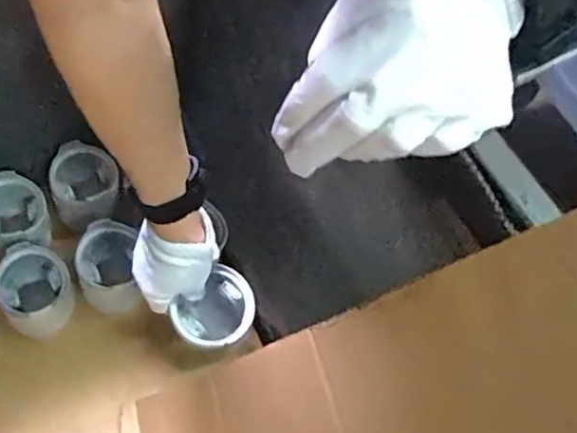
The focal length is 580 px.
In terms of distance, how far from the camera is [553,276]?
29.8cm

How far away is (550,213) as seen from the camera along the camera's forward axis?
310 millimetres

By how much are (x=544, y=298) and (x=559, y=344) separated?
0.068 ft

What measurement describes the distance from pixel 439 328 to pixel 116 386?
0.43 meters

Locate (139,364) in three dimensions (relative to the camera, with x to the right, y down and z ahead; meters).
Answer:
(-0.176, 0.173, 0.661)

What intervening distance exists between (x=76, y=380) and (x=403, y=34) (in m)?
0.54

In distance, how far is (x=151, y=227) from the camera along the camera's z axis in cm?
49.9

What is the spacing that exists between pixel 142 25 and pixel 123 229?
0.36 metres

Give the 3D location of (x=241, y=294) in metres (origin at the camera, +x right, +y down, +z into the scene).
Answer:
(-0.052, 0.079, 0.594)

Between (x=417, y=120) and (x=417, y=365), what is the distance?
0.470 ft

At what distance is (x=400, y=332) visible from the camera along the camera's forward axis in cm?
36.5

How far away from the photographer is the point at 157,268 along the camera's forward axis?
0.52 meters

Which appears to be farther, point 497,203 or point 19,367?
point 19,367

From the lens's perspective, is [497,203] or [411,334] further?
[411,334]

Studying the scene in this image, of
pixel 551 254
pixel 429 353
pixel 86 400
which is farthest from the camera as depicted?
pixel 86 400

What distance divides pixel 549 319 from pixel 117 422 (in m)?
0.48

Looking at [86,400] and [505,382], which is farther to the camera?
[86,400]

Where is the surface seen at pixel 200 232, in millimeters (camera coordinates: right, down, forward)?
(-79, 14, 503)

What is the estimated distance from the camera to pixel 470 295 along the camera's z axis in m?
0.33

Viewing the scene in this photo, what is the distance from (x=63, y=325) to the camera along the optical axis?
661mm

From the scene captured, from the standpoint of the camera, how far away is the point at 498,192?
1.037 feet

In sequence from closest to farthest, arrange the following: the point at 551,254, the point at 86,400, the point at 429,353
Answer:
the point at 551,254, the point at 429,353, the point at 86,400

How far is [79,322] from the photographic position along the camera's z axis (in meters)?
0.67
